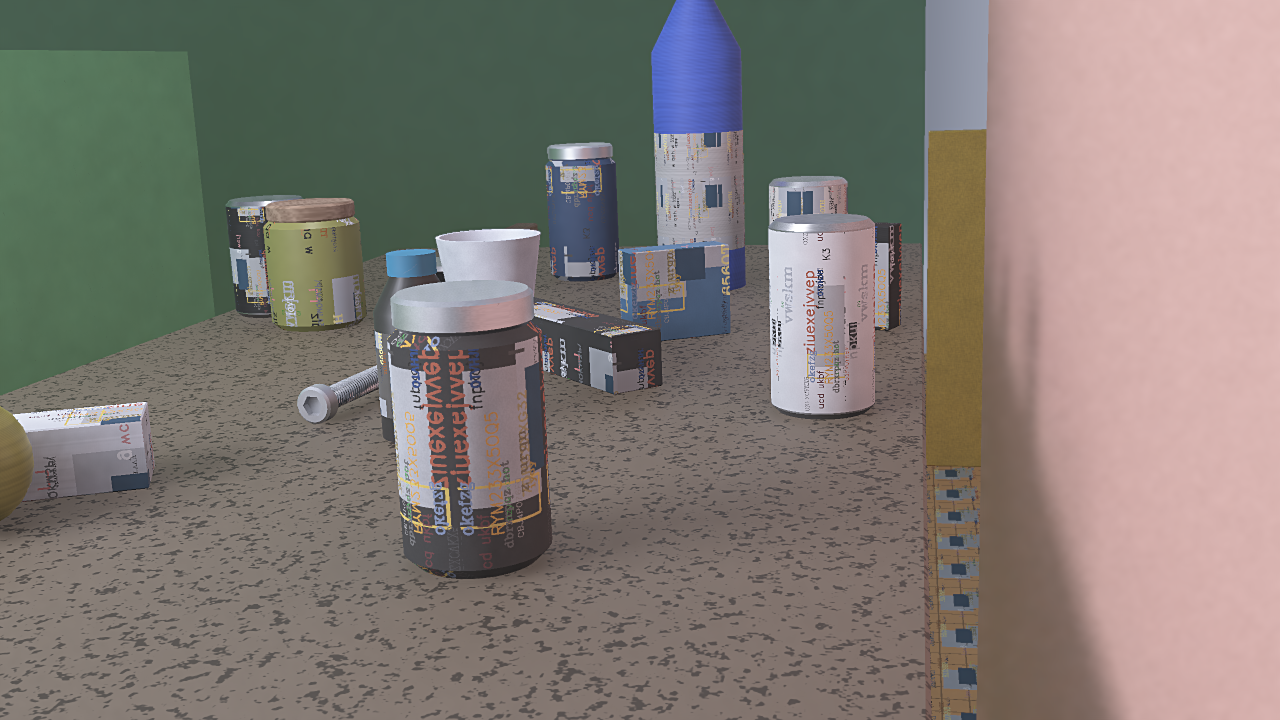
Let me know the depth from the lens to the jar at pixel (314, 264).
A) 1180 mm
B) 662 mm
A
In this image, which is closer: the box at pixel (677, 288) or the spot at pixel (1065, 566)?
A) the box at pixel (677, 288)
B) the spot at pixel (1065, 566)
B
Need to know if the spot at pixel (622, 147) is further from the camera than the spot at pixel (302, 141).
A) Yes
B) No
A
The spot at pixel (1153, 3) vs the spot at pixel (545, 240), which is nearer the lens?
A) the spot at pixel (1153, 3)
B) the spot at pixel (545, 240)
A
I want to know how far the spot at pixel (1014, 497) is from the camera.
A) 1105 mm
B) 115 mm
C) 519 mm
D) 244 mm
A
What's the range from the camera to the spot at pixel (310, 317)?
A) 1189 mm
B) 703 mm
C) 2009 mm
A
